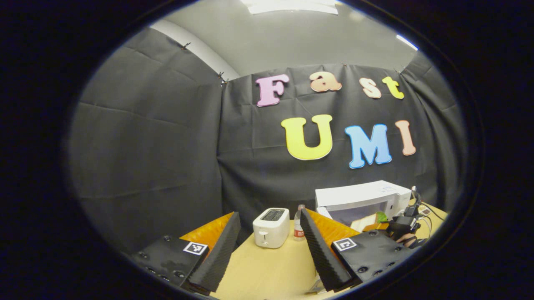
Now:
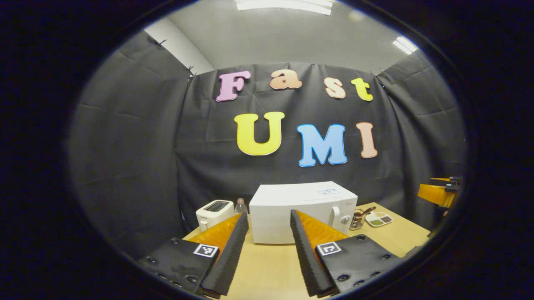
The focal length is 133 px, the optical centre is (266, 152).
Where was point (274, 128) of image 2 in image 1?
[324, 131]
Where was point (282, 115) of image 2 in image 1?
[329, 117]
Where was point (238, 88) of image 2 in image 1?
[279, 92]
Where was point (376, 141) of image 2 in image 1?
[414, 137]
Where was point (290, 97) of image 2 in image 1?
[333, 99]
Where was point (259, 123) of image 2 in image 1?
[307, 126]
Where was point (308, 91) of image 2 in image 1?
[348, 93]
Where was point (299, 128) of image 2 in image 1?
[347, 130]
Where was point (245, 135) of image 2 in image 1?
[295, 140]
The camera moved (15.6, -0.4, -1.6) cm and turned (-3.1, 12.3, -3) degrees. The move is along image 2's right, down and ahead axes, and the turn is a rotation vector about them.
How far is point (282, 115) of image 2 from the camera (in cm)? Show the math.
Match in image 1: (329, 117)
Lens distortion: too large to triangulate
Estimated depth ≈ 88.9 cm
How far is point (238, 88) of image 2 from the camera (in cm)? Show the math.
Match in image 1: (279, 92)
Lens distortion: too large to triangulate
Estimated depth ≈ 95.9 cm
